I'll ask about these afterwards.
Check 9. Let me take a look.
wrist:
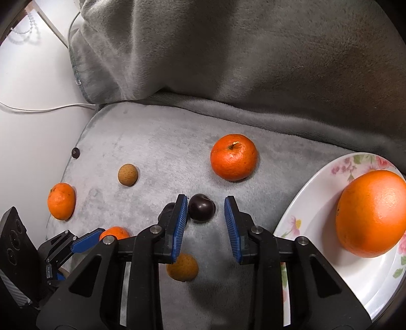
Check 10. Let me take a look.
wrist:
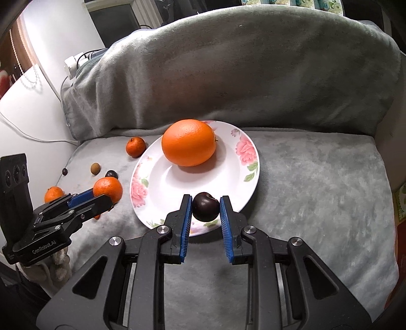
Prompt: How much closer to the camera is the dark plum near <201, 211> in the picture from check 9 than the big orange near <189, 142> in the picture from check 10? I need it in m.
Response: 0.064

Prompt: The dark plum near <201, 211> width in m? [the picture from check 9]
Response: 0.025

